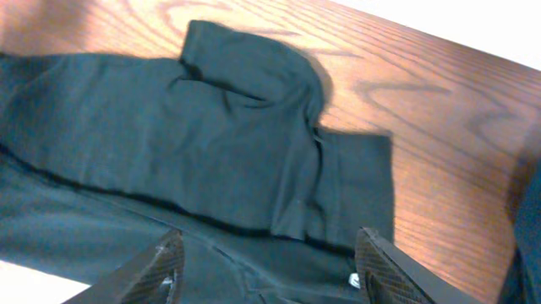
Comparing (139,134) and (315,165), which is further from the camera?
(139,134)

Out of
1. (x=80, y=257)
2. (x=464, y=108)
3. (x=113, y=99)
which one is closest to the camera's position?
(x=464, y=108)

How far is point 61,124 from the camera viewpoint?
15.30 inches

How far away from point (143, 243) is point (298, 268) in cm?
19.3

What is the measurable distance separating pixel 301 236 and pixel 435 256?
0.15m

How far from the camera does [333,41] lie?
14.15 inches

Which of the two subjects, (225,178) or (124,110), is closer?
(225,178)

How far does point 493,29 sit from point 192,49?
380 mm

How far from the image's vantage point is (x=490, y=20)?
12.86 inches

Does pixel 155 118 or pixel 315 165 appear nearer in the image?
pixel 315 165

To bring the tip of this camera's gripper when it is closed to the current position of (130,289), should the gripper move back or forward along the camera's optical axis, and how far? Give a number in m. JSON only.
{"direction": "back", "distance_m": 0.035}

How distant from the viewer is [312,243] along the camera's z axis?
31.4 cm

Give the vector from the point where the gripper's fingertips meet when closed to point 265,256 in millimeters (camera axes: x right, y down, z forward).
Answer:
(-3, 85, 215)

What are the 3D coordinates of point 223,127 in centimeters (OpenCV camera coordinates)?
(-5.8, -3.1, 35.6)

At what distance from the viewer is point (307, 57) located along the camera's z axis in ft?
1.18

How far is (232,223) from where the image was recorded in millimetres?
329

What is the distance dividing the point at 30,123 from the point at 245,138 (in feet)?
1.05

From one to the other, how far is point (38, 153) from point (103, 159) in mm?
103

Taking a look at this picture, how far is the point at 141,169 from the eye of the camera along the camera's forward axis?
1.179ft

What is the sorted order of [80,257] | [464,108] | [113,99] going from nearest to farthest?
[464,108] → [80,257] → [113,99]

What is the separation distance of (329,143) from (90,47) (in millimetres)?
379

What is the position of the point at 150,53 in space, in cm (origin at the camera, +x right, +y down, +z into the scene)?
(-16.9, -14.0, 39.3)

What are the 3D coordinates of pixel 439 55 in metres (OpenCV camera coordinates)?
(0.212, -0.119, 0.337)

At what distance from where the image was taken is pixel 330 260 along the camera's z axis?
0.30 m

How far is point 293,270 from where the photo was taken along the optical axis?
11.84 inches

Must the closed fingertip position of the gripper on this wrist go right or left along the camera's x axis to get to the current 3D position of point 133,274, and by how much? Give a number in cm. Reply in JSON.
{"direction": "left", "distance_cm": 3.1}

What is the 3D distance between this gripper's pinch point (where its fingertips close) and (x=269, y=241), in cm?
23.3
